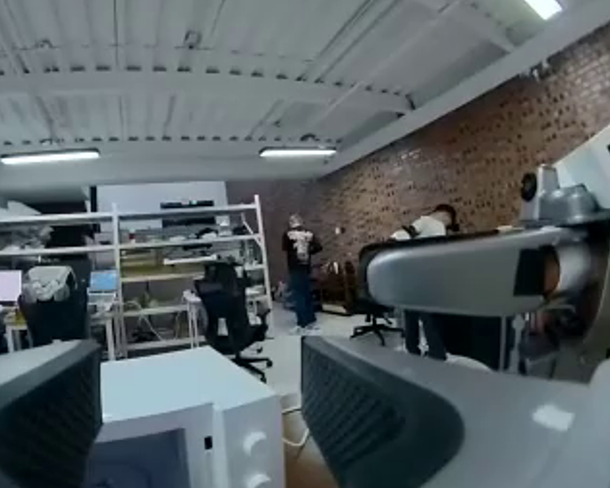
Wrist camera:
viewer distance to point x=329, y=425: 8.5 cm
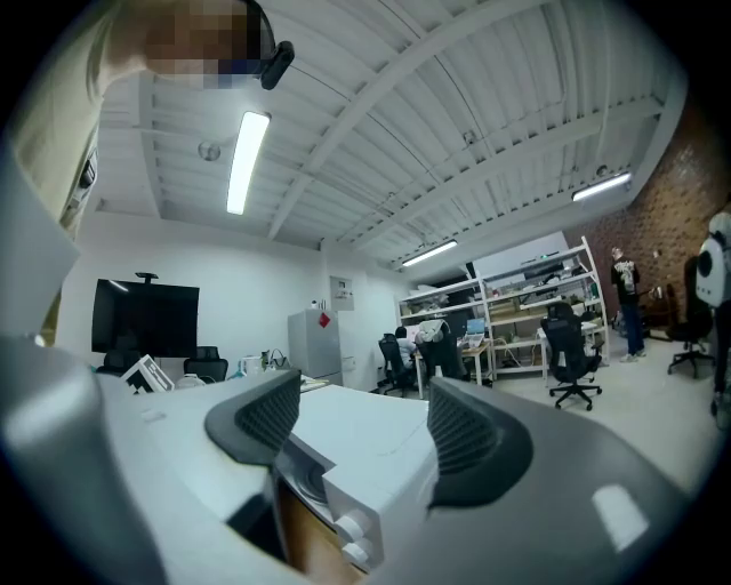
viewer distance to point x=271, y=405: 6.6 cm
